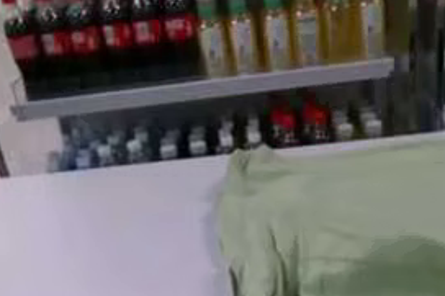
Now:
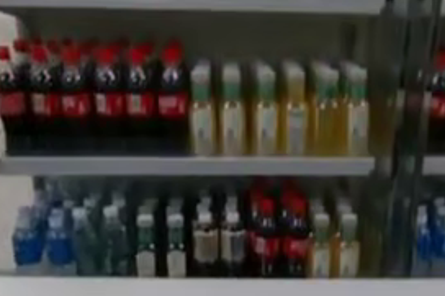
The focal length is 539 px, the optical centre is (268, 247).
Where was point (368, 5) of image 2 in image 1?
out of view
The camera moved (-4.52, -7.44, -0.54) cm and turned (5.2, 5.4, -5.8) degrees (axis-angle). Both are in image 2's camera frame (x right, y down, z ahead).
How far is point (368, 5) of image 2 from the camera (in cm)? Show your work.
Match in image 1: out of view, so can't triangulate
Estimated depth ~ 107.2 cm
